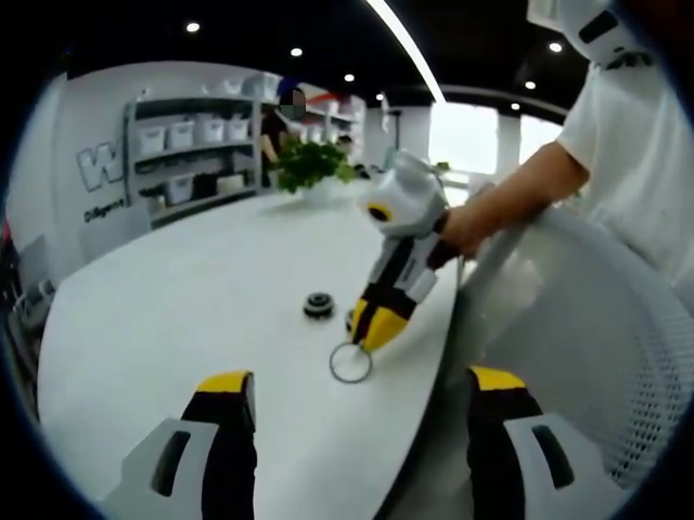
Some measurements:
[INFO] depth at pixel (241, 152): 2470 mm
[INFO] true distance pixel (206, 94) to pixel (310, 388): 2497 mm
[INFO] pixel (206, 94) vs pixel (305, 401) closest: pixel (305, 401)
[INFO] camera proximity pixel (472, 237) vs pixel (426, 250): pixel (426, 250)
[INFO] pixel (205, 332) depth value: 257 mm
